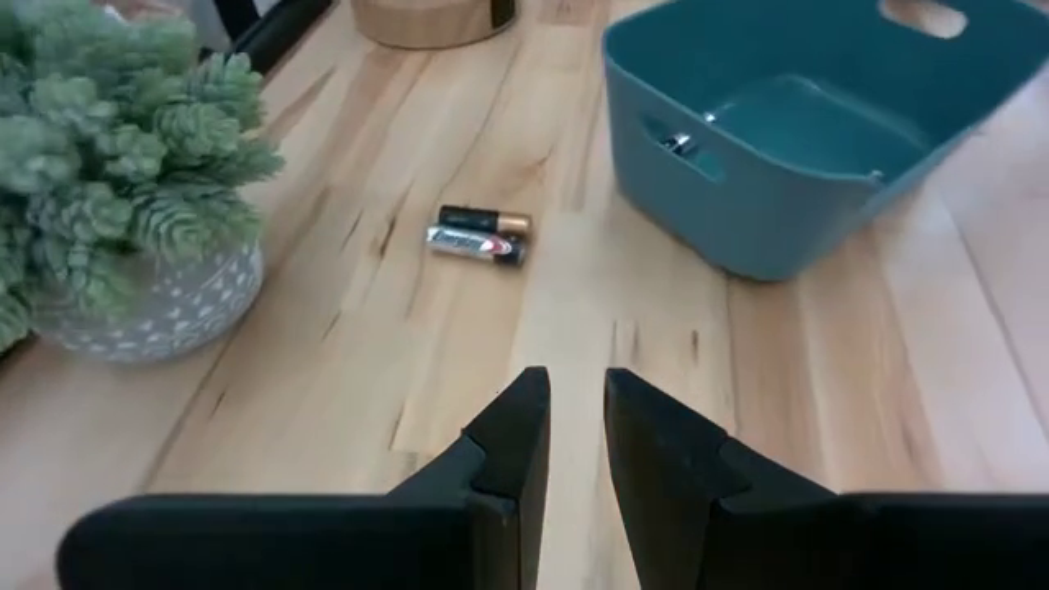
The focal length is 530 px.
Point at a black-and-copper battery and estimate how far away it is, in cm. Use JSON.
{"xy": [482, 220], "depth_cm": 27.1}
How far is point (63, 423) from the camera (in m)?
0.218
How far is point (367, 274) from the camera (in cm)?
26.6
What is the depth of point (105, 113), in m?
0.155
